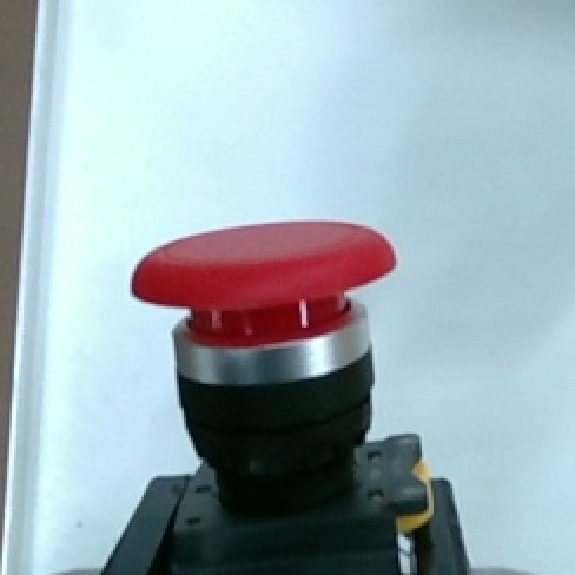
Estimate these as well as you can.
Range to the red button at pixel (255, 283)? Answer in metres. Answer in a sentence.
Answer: The z-distance from the camera to the red button at pixel (255, 283) is 0.128 m.
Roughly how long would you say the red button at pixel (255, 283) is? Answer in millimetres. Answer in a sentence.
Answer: The physical length of the red button at pixel (255, 283) comes to roughly 37 mm.
